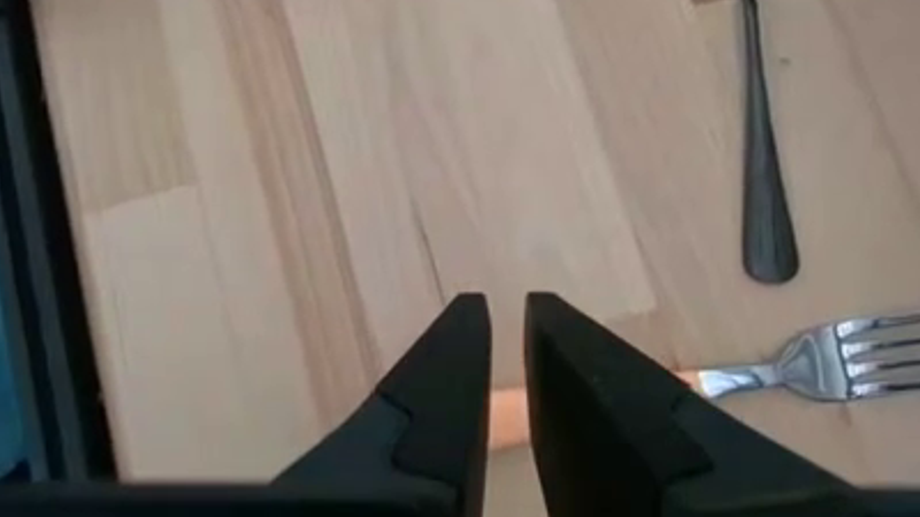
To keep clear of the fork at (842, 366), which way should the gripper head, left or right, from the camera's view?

Left

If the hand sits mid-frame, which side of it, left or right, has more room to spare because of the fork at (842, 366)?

Left

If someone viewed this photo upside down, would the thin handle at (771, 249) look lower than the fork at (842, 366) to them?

Yes

